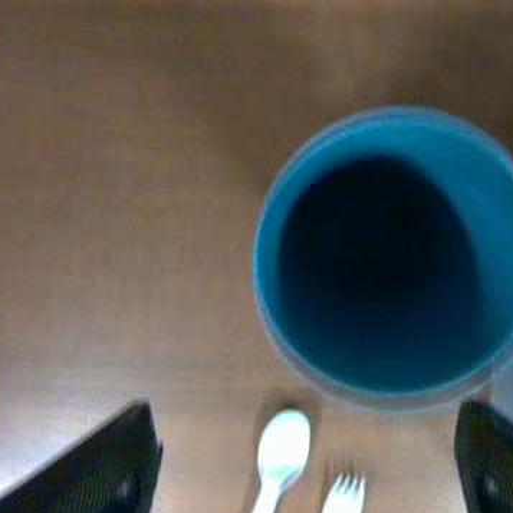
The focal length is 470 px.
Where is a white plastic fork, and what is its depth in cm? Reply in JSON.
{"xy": [347, 493], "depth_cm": 33.2}
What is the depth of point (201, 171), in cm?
30.7
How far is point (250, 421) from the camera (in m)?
0.329
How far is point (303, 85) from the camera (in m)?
0.299
